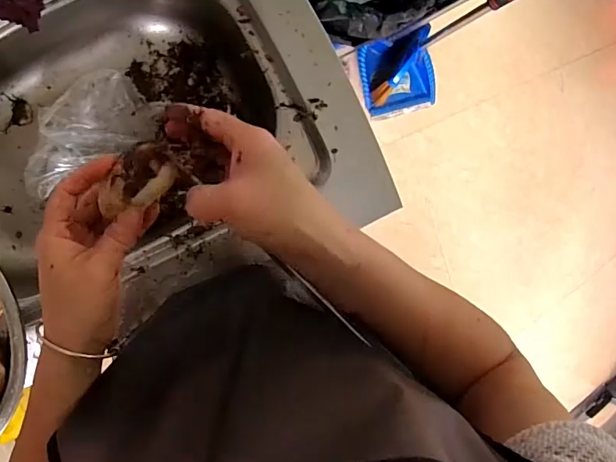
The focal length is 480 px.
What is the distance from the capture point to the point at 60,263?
0.272m

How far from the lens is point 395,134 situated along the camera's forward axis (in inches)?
55.05

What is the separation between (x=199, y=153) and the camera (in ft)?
1.056

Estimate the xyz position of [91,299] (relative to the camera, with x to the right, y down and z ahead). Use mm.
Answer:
(-135, 43, 277)

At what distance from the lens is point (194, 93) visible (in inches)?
25.40

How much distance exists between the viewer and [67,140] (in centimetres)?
52.5

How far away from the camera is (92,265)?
278mm

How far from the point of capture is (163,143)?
29.0 centimetres

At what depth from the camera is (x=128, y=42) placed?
2.037 feet

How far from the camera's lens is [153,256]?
51.2 cm

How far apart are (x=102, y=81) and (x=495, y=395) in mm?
565

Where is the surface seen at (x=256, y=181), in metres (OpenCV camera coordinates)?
(-0.029, -0.028, 0.270)

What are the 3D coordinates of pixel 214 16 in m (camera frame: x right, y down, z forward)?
(-0.116, -0.308, 0.631)
